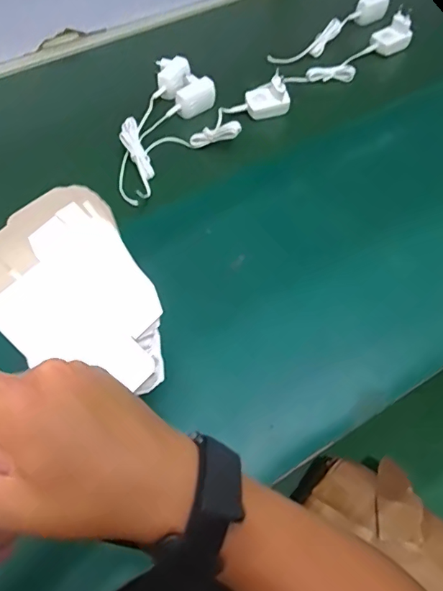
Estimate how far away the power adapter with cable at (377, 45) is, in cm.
74.4
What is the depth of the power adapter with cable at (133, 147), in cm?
66.0
